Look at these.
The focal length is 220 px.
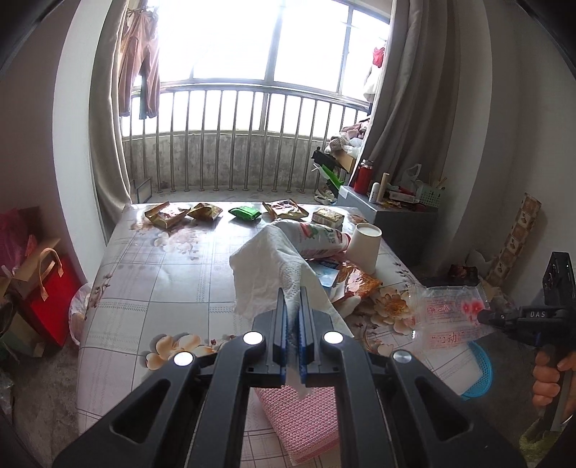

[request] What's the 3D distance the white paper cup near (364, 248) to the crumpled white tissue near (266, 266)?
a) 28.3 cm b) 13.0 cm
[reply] a) 28.3 cm
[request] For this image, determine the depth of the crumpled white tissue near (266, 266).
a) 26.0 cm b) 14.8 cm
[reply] b) 14.8 cm
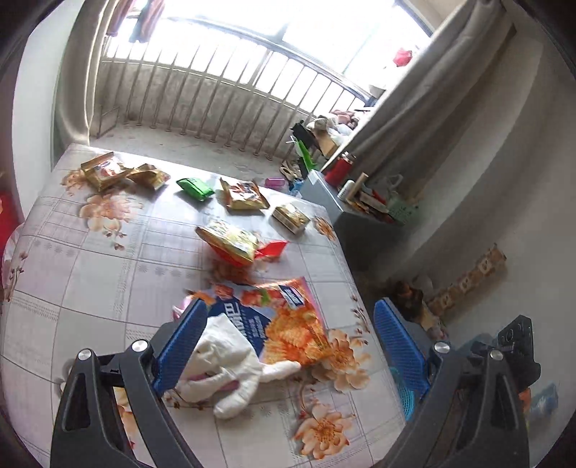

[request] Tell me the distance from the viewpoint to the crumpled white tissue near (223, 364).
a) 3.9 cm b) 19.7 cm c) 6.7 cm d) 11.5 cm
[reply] b) 19.7 cm
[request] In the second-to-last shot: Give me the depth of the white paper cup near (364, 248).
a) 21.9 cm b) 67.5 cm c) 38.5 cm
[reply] c) 38.5 cm
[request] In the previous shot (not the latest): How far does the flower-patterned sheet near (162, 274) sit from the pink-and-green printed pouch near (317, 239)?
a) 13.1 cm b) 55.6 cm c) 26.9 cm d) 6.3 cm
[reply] c) 26.9 cm
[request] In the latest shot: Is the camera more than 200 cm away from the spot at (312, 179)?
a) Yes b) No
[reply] b) No
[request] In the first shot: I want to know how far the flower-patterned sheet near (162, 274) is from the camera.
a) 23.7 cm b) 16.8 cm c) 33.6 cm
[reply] c) 33.6 cm
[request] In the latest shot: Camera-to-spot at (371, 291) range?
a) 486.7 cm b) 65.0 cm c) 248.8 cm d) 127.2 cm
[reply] d) 127.2 cm
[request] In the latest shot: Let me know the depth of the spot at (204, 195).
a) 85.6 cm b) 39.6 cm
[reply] b) 39.6 cm
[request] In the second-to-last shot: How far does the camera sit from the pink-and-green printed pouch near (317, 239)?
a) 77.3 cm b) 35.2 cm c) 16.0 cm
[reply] b) 35.2 cm
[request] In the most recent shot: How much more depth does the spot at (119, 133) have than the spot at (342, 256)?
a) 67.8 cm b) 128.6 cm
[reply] a) 67.8 cm
